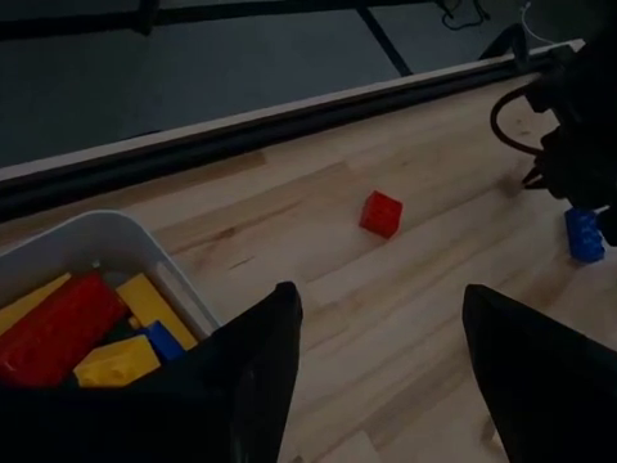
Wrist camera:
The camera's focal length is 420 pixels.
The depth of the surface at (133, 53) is 1419 millimeters.
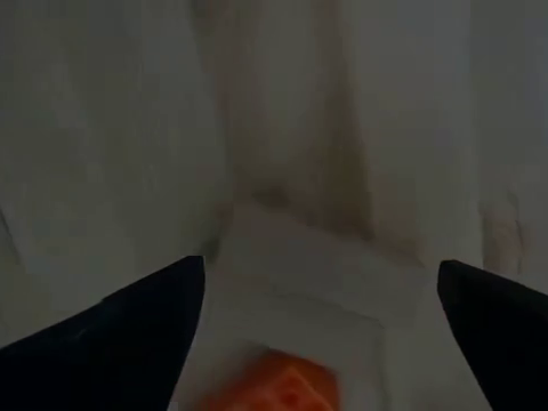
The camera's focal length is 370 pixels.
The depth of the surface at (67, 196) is 147 millimeters.
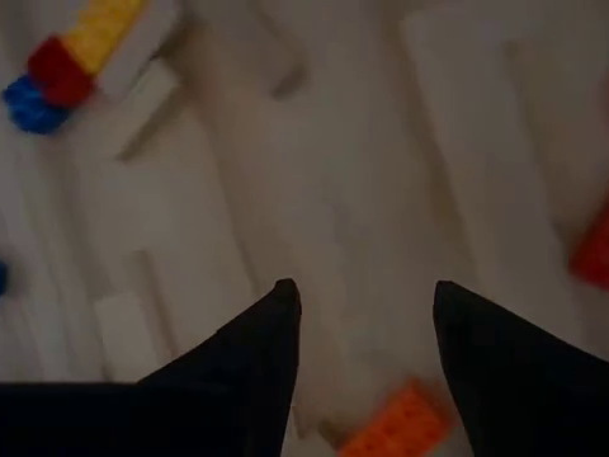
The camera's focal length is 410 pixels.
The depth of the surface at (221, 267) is 282 millimeters.
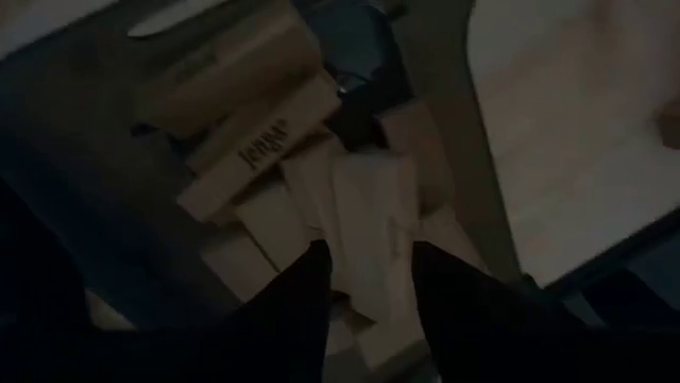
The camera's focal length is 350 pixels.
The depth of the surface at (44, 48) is 152 millimeters.
